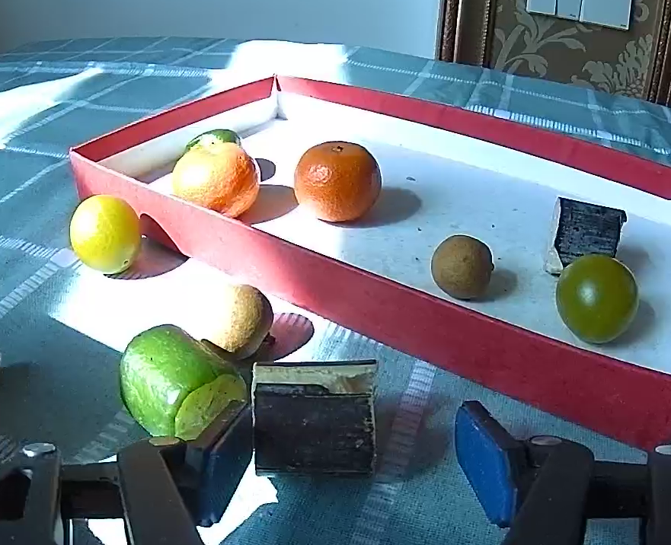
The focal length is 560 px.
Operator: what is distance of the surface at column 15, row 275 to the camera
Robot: 24.4 cm, roughly.
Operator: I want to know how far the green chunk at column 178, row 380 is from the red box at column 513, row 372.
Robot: Roughly 10.7 cm in a straight line.
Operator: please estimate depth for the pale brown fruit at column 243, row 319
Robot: Around 19.5 cm.
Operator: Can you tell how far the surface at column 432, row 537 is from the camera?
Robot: The camera is 14.7 cm from the surface at column 432, row 537.
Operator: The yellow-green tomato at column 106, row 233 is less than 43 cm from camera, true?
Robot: Yes
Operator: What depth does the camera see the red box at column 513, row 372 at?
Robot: It's roughly 18.2 cm from the lens.
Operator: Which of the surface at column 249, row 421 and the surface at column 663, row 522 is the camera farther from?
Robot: The surface at column 249, row 421, by depth.
